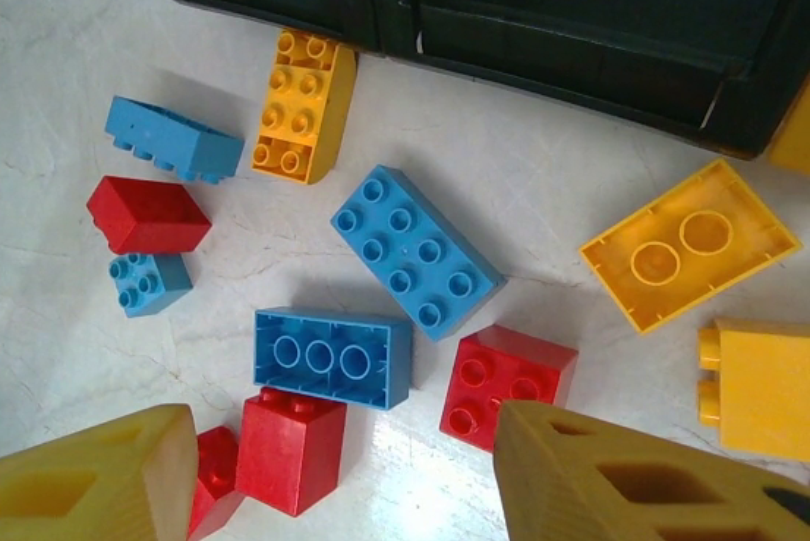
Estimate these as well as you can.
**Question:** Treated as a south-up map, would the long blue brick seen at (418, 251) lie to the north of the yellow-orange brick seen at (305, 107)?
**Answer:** Yes.

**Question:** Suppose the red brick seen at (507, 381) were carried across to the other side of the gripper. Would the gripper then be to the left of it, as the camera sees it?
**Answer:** No.

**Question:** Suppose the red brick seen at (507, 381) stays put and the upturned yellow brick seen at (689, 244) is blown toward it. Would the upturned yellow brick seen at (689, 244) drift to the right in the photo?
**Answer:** No.

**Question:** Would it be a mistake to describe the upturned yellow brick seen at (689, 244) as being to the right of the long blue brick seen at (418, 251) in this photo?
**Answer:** No.

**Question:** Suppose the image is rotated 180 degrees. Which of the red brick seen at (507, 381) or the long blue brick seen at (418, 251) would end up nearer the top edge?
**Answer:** The red brick.

